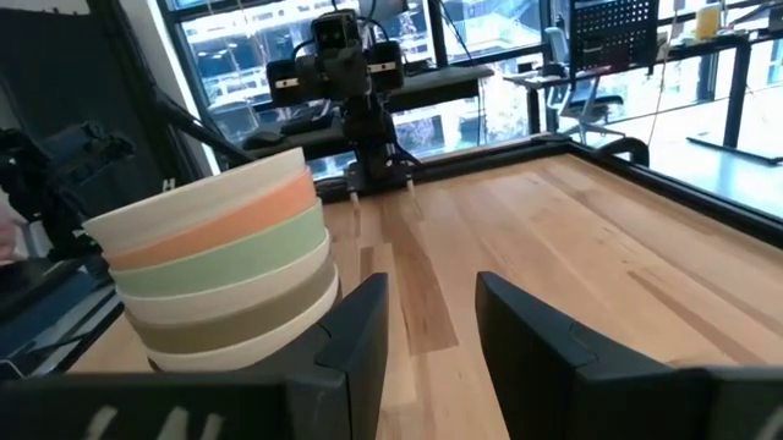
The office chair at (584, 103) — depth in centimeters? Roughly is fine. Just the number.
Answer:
338
